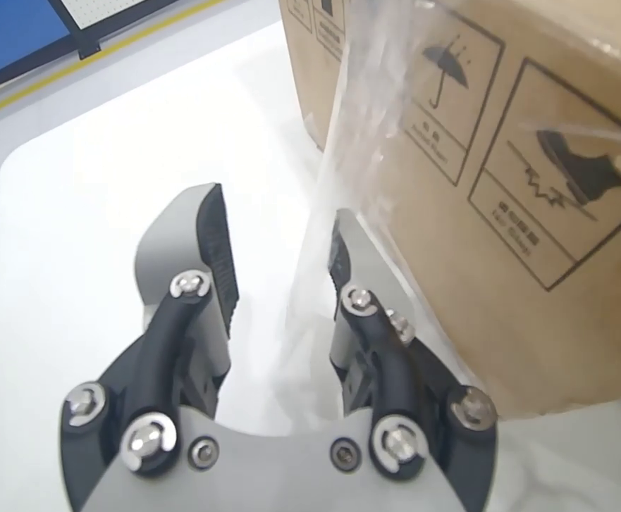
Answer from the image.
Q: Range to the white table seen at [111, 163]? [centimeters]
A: 29.2 centimeters
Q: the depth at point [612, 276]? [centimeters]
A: 7.2 centimeters
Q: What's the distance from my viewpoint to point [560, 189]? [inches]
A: 2.9 inches
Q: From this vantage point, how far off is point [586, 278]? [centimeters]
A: 7.9 centimeters
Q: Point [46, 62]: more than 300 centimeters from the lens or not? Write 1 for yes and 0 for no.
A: 0
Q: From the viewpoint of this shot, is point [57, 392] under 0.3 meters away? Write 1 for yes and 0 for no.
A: 1
